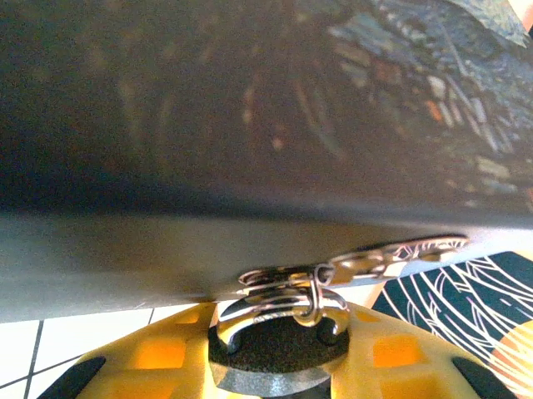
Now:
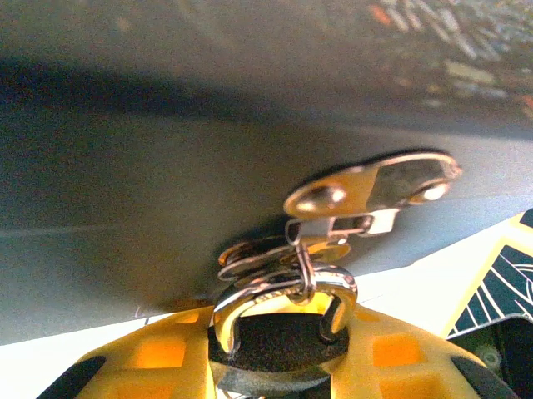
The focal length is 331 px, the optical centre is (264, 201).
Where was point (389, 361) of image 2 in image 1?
on the gripper
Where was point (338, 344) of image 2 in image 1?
on the gripper
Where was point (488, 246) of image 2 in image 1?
hidden
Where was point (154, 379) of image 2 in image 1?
on the gripper
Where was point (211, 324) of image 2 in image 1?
on the gripper
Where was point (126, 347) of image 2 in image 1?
on the gripper
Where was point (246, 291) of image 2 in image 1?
moved
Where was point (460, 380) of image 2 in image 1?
on the gripper
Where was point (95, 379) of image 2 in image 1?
on the gripper
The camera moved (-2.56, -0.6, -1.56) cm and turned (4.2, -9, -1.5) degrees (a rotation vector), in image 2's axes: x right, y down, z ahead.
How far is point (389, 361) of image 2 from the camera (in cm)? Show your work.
In image 1: it moves with the camera, so can't triangulate
Estimated depth: about 7.0 cm
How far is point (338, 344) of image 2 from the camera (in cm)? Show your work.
In image 1: it moves with the camera, so can't triangulate
Estimated depth: about 7.1 cm
